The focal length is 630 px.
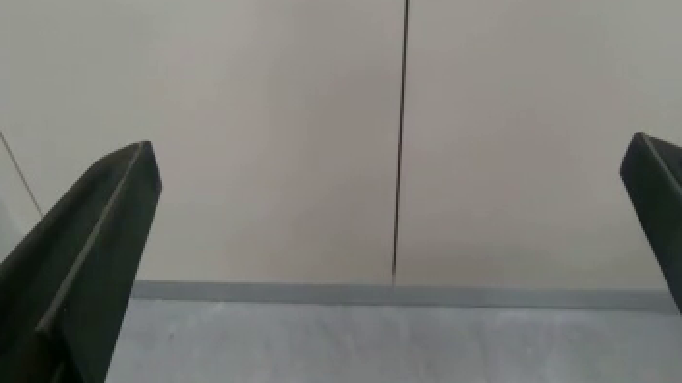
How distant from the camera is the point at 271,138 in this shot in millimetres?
610

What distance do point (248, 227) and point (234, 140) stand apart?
12.3 centimetres

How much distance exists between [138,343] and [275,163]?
0.35 meters

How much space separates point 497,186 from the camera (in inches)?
25.22

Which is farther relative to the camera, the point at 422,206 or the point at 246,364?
the point at 246,364

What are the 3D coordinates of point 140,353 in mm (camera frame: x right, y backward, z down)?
(-255, -809, 204)

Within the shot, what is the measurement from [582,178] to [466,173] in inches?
4.54

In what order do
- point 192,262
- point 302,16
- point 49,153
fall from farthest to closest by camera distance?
point 192,262 → point 49,153 → point 302,16

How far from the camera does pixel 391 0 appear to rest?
1.649ft

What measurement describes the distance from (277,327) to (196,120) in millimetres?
342

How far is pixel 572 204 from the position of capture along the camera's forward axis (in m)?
0.65

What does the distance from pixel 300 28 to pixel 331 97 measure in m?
0.07

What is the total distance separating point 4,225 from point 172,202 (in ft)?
0.59

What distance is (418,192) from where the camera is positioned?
653 millimetres

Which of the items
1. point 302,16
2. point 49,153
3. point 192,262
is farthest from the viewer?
point 192,262

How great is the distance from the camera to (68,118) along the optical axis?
0.60 meters

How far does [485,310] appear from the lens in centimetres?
84.7

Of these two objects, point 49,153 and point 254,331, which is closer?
point 49,153

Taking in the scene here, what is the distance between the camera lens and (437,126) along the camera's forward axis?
0.59 metres

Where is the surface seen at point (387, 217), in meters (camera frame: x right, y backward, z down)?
(0.049, -0.681, 0.028)

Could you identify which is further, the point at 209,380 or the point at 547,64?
the point at 209,380

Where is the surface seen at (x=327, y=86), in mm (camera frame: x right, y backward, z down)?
(-12, -564, -93)

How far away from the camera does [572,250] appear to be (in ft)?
2.30
